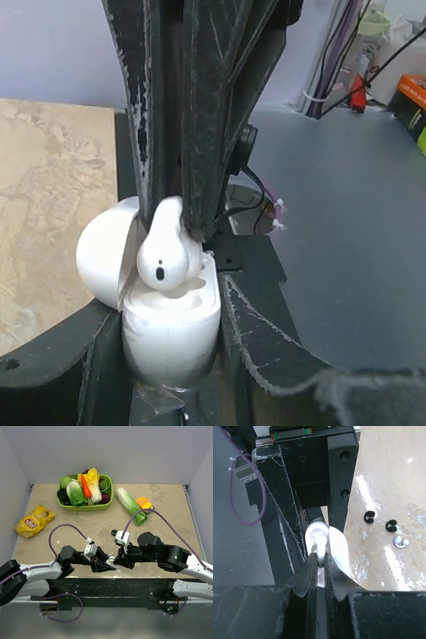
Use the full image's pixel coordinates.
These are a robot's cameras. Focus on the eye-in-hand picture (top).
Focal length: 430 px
From the camera, how far is the white bud at (163, 257), in mm? Return JSON.
Answer:
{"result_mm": 102}
Width of the white bud at (163, 257) please. Give it in mm. Return JSON.
Answer:
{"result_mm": 14}
From the white bud at (163, 257), how far is the case at (170, 334), in mm? Return JSON.
Answer:
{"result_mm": 18}
Estimate the distance from the camera to the case at (170, 334). Give it in mm. Return JSON.
Answer:
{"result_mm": 96}
